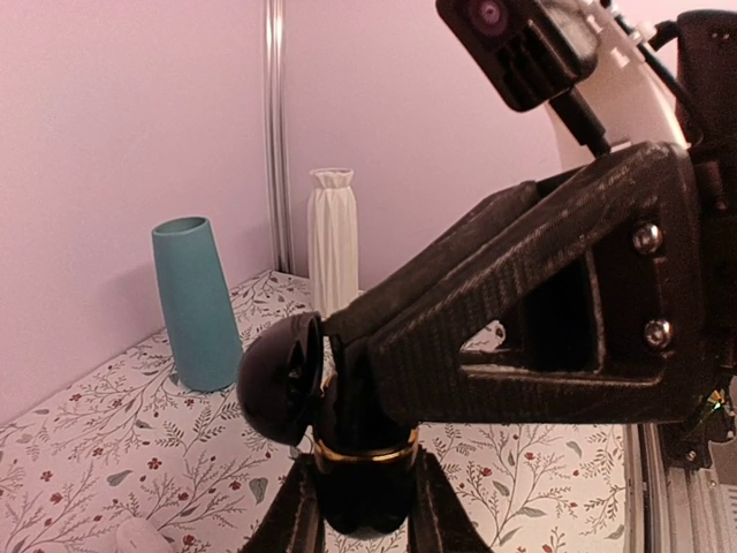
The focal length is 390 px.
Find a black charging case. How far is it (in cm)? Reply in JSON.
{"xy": [280, 380], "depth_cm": 6.9}
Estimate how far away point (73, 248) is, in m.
0.443
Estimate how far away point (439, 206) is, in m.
0.678
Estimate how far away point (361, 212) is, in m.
0.756
